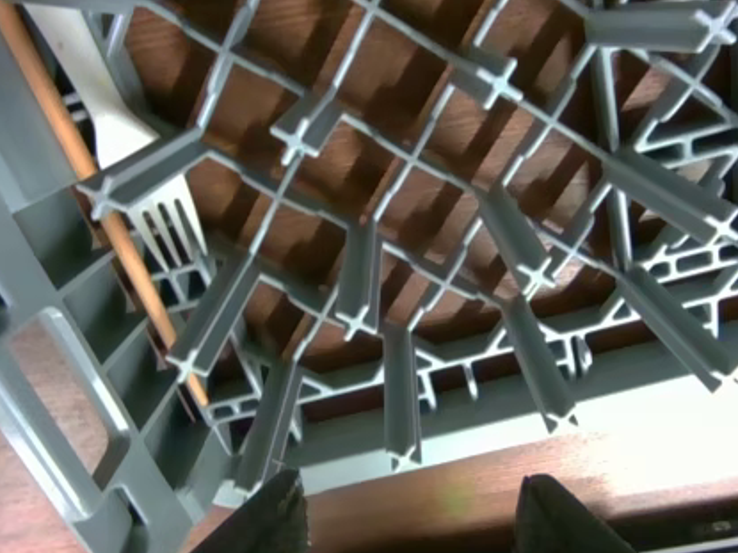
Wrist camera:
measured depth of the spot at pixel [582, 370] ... 262 millimetres
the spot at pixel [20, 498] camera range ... 327 millimetres
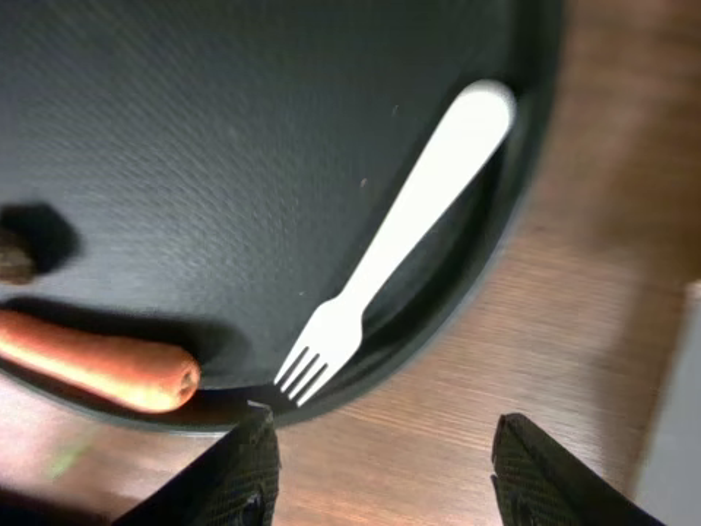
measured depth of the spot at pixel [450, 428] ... 233 millimetres
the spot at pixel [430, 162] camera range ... 174 millimetres
